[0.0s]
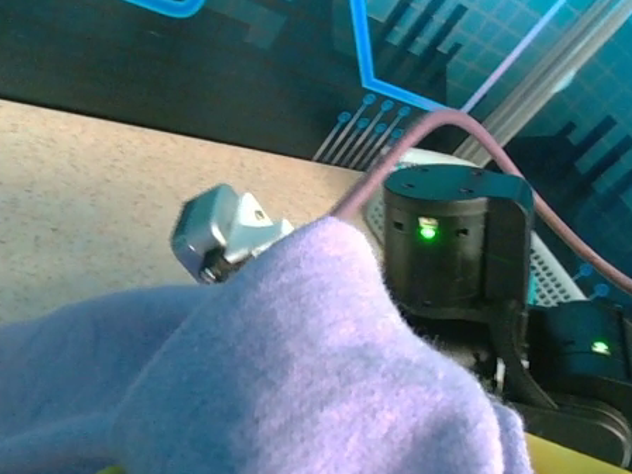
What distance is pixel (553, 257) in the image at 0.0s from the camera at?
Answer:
78.8 cm
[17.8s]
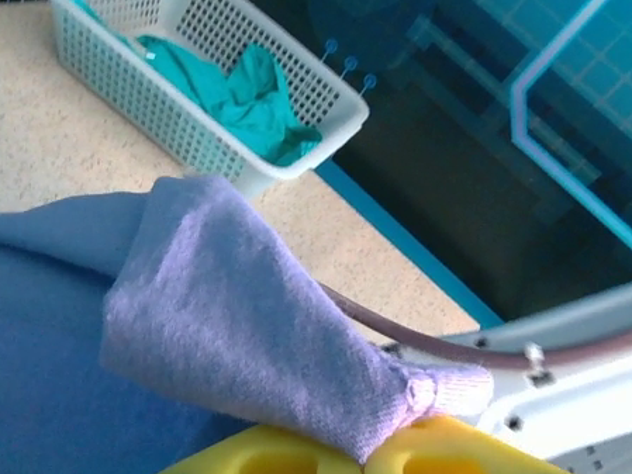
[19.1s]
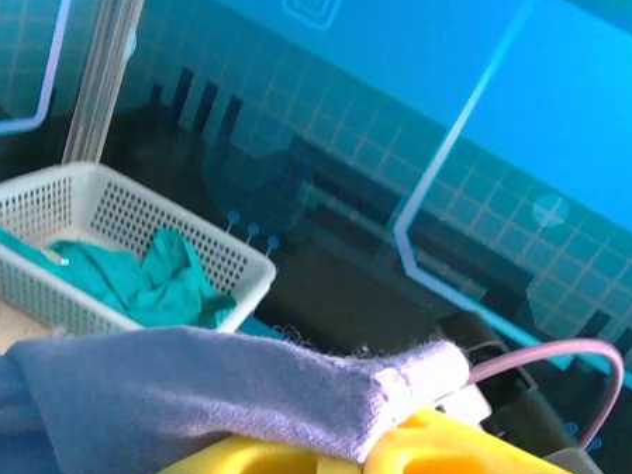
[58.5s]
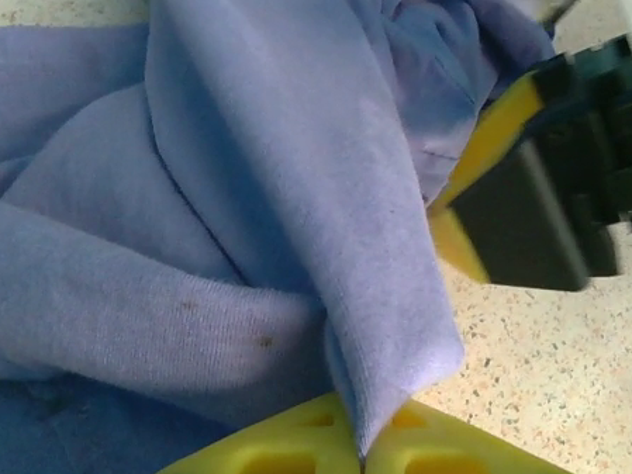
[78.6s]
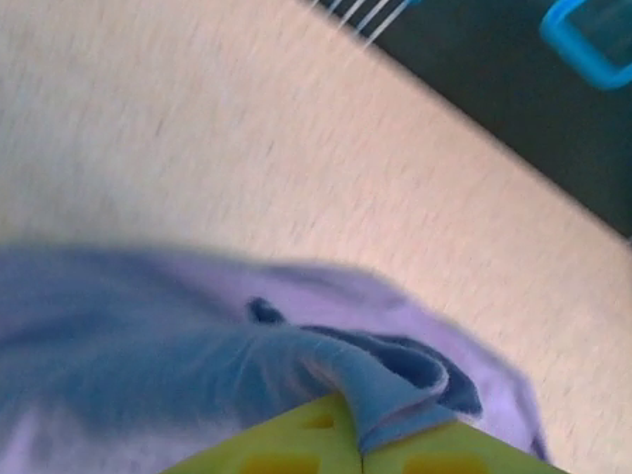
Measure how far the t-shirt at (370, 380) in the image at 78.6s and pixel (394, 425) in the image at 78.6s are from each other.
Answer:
0.9 cm
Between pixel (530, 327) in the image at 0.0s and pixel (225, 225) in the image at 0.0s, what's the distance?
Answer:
16.6 cm
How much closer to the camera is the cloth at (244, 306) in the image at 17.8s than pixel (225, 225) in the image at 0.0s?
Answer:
14.1 cm
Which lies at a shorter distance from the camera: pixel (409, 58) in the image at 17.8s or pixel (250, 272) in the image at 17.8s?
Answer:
Pixel (250, 272) in the image at 17.8s
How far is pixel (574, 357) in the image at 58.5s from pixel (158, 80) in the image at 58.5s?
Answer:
24.4 cm
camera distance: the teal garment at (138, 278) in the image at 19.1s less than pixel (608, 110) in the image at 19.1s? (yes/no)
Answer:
No
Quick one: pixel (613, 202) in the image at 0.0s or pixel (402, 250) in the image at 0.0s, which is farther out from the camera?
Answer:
Pixel (613, 202) in the image at 0.0s
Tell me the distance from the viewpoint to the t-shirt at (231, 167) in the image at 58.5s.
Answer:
14.8 cm
